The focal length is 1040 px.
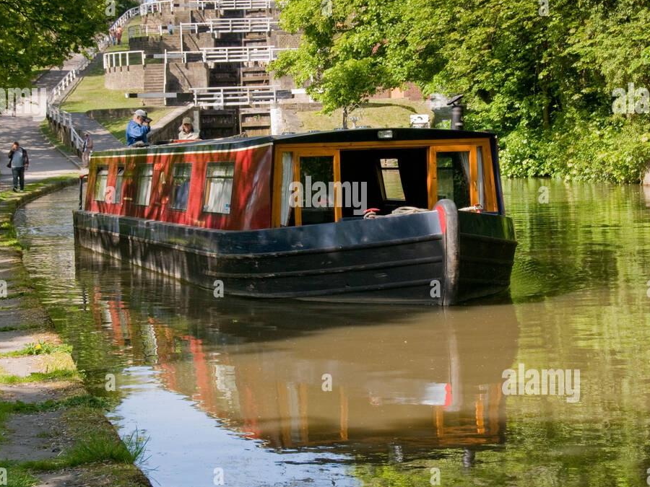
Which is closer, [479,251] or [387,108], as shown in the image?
[479,251]

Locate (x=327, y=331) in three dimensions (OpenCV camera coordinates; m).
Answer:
(0.03, 0.88, 10.36)

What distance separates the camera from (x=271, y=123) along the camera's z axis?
50.9 meters

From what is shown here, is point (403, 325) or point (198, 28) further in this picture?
point (198, 28)

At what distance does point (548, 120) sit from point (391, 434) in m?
29.1

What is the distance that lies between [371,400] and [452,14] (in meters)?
27.1

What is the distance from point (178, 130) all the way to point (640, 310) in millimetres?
43756

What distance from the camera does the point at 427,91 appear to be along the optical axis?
118 feet

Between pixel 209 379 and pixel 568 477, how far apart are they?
369 centimetres

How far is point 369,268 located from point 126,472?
6.56 m

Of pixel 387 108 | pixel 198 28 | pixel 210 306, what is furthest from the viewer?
pixel 198 28

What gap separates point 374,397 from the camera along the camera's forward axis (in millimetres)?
7734

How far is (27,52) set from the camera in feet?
71.0

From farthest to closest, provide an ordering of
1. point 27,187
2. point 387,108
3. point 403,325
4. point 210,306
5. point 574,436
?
point 387,108 > point 27,187 > point 210,306 > point 403,325 > point 574,436

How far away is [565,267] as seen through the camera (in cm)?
1416

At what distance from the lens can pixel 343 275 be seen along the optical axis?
11685 millimetres

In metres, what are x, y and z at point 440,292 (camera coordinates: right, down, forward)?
(1.26, 0.54, 11.33)

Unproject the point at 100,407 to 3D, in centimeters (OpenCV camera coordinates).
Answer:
(-148, 109, 688)

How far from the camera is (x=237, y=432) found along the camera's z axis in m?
6.98

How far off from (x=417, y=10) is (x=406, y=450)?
28.8m

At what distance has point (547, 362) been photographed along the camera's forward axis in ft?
28.5

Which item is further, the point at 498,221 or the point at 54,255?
the point at 54,255

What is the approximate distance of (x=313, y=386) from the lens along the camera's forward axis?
8.19 metres
